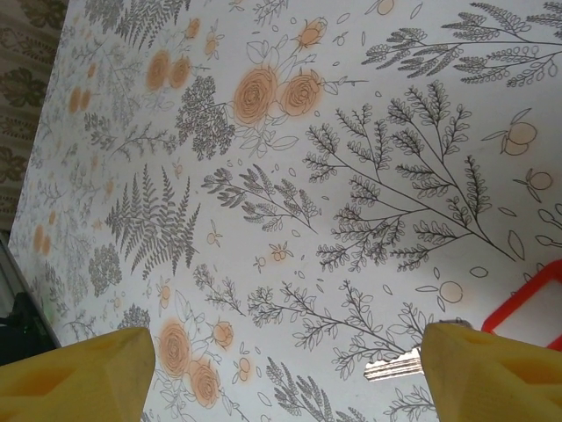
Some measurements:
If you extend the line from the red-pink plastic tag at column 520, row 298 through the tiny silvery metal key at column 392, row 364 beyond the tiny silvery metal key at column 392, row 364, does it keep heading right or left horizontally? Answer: left
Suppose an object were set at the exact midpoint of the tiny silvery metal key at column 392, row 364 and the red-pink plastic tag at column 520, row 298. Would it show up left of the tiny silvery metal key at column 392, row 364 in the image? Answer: no
